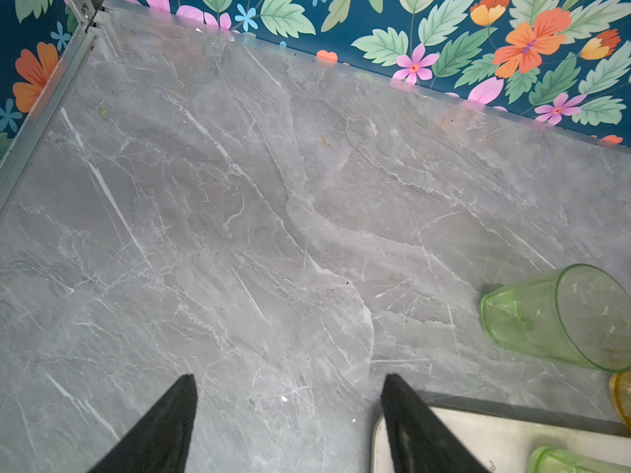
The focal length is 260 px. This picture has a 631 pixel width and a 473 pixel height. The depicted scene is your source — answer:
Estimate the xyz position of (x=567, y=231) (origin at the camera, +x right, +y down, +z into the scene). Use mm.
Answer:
(343, -6, 396)

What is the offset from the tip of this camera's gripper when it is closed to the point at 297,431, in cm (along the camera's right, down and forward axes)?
(-0.9, 11.7, 15.1)

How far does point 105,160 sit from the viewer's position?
0.27m

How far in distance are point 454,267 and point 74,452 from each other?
1.343 feet

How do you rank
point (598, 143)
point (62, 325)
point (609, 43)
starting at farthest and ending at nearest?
point (598, 143) > point (609, 43) > point (62, 325)

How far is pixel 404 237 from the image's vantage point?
1.094ft

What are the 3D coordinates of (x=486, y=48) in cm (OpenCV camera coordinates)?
(23.3, -24.1, 38.9)

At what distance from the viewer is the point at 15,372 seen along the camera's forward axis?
20.3 centimetres

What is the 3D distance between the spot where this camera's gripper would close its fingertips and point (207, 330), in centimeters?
18.7

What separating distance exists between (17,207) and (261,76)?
306 millimetres

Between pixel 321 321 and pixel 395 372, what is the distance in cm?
9.0

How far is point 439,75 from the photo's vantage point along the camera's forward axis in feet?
1.40

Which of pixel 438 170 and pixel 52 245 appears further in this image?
pixel 438 170

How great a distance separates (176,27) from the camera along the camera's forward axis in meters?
0.35

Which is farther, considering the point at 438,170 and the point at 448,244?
the point at 438,170

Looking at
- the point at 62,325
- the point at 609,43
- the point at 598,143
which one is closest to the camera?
the point at 62,325

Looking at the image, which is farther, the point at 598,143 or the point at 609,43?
the point at 598,143

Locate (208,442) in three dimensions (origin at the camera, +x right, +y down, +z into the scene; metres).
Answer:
(-0.094, 0.169, 0.224)

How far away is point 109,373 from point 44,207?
169 millimetres

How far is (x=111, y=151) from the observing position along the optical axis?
0.912ft

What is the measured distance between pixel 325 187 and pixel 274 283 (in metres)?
0.13

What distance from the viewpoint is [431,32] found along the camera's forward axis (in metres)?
0.38

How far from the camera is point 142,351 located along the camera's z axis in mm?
231

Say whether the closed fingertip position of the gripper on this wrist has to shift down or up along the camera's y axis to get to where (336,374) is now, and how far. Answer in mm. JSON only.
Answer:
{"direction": "down", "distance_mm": 77}

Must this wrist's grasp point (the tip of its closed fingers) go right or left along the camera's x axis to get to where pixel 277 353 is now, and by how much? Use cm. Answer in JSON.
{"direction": "left", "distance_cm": 2.9}

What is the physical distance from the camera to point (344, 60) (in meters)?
0.42
